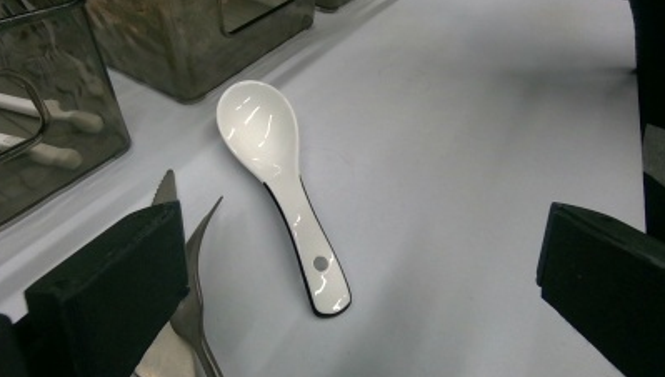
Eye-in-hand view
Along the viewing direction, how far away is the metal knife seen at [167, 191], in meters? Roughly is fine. 0.18 m
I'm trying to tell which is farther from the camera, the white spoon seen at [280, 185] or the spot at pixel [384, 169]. the spot at pixel [384, 169]
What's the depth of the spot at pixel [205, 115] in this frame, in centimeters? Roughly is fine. 22 cm
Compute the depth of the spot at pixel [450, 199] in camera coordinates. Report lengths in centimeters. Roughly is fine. 20 cm
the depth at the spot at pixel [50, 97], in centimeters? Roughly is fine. 15 cm
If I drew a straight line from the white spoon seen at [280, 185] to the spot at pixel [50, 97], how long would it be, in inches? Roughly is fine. 4 in
